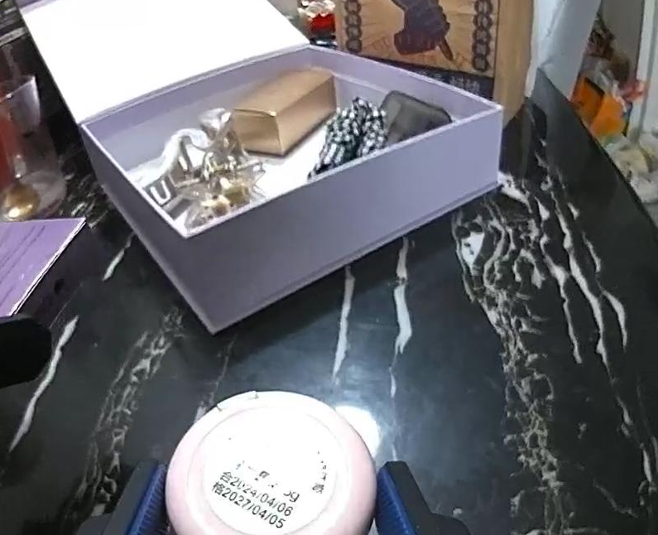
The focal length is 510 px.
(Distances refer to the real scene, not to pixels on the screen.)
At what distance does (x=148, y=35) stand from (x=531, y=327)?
0.396 meters

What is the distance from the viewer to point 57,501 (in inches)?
6.99

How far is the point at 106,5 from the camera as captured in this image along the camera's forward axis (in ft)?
1.396

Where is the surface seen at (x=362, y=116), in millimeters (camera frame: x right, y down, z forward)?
(23, -101, 329)

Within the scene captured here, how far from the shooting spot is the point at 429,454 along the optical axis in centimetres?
19.0

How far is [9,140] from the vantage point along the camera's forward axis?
31.0 cm

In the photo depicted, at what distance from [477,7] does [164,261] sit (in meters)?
0.295

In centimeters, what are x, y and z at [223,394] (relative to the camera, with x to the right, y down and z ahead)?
(-4.7, 5.7, 22.0)

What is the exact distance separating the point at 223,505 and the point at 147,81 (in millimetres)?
377

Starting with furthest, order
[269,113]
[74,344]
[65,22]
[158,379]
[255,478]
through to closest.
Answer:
[65,22] > [269,113] > [74,344] > [158,379] > [255,478]

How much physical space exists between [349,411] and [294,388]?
2.7 centimetres

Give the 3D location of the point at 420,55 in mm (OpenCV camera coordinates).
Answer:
(78, -176, 394)

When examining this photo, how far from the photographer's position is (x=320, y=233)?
0.260 meters

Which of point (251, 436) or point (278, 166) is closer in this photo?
point (251, 436)

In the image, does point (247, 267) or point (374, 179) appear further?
point (374, 179)

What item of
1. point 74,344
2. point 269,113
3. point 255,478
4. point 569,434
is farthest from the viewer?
point 269,113

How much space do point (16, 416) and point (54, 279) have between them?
133mm

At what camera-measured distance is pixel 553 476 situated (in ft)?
0.577

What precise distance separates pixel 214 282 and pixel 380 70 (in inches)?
9.58

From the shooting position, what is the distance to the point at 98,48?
39.5cm

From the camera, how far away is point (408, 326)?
9.58 inches

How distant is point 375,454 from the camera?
0.192m

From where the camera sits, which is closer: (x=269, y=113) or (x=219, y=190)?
(x=219, y=190)
